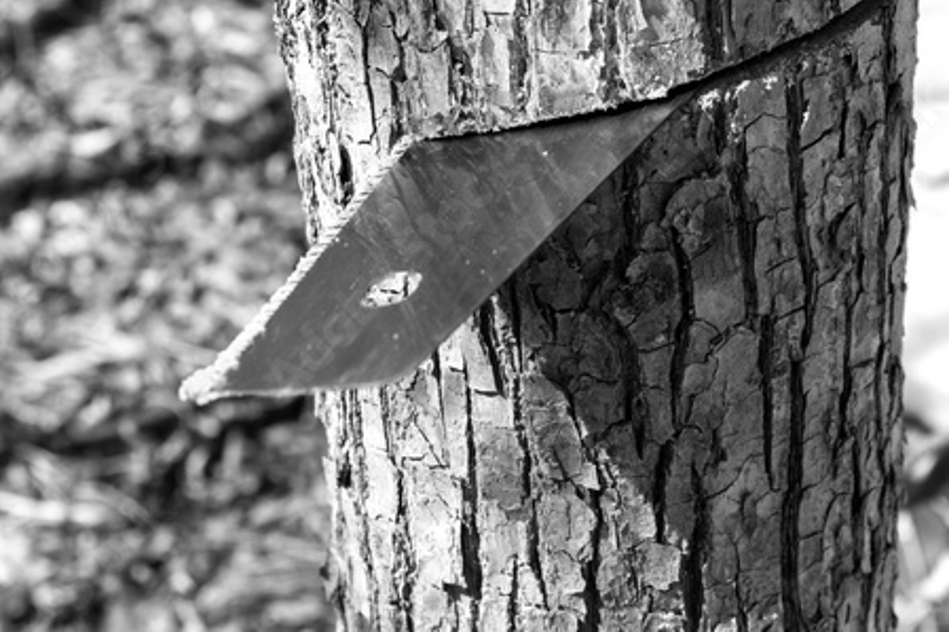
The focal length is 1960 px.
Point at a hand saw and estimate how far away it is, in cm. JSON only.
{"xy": [423, 254], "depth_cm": 43.7}
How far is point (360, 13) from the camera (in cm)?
46.9
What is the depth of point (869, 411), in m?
0.520
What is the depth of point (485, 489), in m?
0.494
